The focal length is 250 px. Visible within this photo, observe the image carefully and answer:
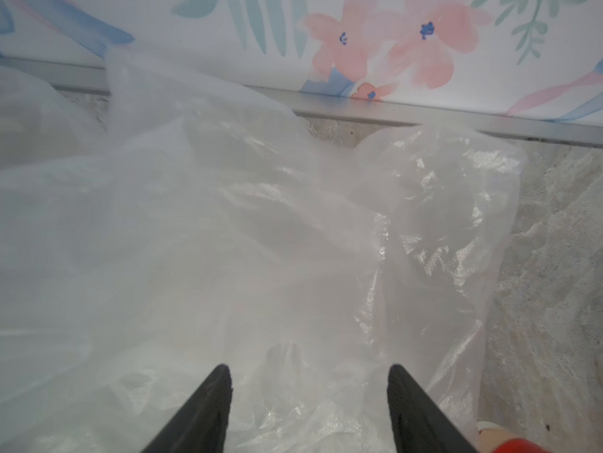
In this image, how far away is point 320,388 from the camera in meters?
0.183

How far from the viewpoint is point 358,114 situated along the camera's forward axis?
0.787 feet

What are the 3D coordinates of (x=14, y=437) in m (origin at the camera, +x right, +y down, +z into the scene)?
(-0.178, 0.123, 0.164)

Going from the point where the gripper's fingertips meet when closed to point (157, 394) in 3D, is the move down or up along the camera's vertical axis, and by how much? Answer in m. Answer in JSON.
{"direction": "down", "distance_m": 0.053}

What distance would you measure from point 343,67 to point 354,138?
65 millimetres

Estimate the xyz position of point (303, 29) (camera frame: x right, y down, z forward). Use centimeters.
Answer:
(0.2, -15.2, 21.2)

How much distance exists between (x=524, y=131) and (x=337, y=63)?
204 mm

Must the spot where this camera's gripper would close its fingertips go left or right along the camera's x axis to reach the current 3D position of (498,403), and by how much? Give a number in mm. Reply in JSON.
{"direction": "right", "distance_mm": 153}

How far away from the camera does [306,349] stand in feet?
0.620

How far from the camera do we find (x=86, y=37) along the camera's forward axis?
0.231m

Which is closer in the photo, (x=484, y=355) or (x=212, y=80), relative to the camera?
(x=484, y=355)

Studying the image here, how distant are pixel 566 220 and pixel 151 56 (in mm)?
413

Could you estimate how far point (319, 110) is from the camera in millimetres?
238

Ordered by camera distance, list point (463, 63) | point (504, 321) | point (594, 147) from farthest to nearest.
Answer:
1. point (594, 147)
2. point (463, 63)
3. point (504, 321)

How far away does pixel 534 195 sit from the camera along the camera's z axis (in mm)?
234

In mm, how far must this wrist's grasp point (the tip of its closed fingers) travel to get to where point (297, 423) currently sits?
114

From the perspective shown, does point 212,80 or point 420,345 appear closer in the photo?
point 420,345

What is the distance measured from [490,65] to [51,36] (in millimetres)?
392

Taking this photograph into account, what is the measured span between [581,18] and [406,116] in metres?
0.139

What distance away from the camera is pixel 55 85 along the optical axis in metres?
0.224

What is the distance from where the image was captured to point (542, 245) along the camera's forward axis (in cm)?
22.3

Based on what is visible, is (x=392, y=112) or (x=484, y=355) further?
(x=392, y=112)

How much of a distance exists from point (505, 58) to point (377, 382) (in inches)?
11.30

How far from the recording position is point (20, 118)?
21.2 centimetres

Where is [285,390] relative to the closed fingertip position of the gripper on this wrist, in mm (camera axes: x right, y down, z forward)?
(-16, 58, 87)

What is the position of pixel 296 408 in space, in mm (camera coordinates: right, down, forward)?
(-3, 122, 179)

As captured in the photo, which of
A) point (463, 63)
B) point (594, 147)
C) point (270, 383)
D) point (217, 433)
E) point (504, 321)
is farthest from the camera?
point (594, 147)
